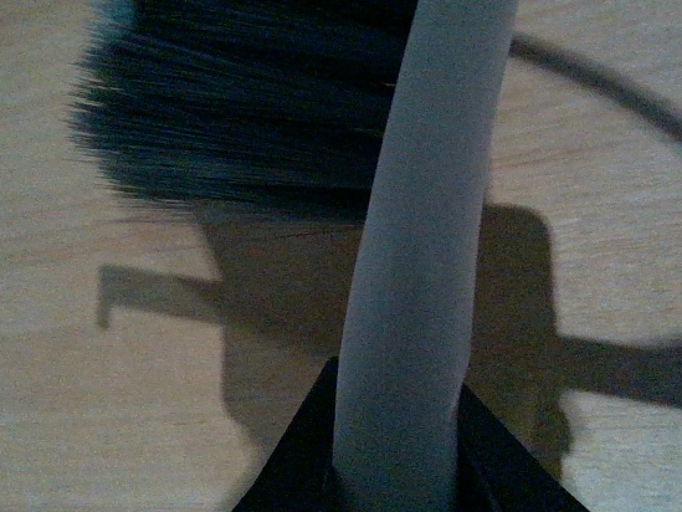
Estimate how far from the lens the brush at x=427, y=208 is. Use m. It's about 0.078 m away.
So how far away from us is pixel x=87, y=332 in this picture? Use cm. Pixel x=87, y=332 sits about 16.7 cm away.
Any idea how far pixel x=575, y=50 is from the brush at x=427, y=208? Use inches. ~3.4 in
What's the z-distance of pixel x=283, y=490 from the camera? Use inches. 2.6 in, roughly.
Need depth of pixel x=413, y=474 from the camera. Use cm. Close to 7.1 cm.
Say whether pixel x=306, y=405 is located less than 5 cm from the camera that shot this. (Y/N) N
